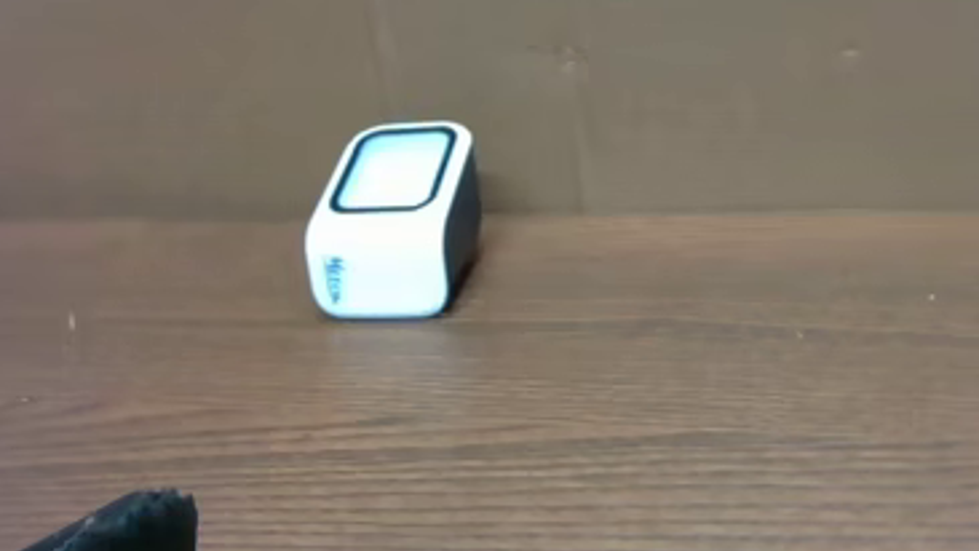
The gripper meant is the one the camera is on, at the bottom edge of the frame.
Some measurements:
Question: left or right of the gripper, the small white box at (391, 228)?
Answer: Left.

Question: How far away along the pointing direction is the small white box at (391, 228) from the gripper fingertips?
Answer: 403 mm.

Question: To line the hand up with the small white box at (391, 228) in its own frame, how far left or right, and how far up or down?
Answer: 130 mm to the left / 149 mm down.

